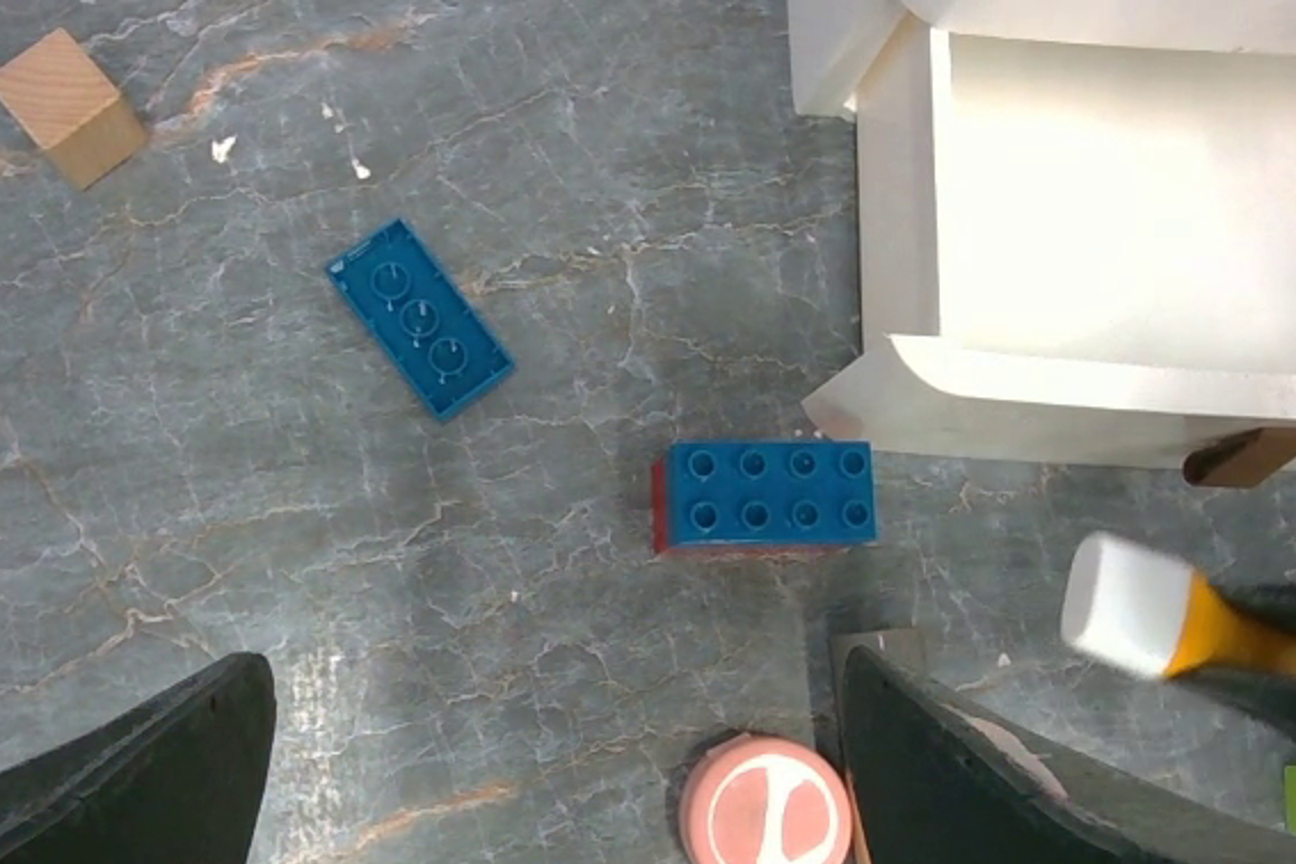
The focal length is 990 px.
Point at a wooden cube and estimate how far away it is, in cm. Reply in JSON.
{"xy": [62, 101], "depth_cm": 30.5}
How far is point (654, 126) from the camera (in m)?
0.356
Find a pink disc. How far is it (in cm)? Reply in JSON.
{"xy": [762, 817], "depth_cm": 31.7}
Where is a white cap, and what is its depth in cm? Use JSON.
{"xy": [1125, 604], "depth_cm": 26.9}
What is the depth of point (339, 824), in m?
0.320
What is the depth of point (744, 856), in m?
0.315
